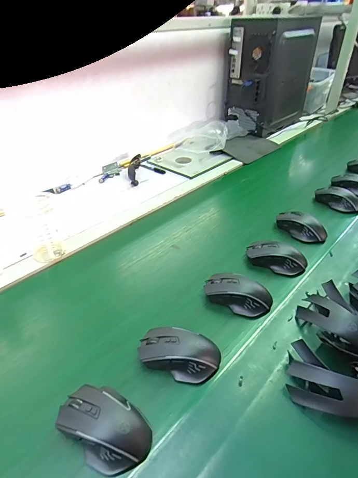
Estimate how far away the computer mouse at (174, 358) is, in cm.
44.2
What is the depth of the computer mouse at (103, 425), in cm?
36.5
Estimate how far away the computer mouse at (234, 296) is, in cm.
53.3
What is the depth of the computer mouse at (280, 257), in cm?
61.4
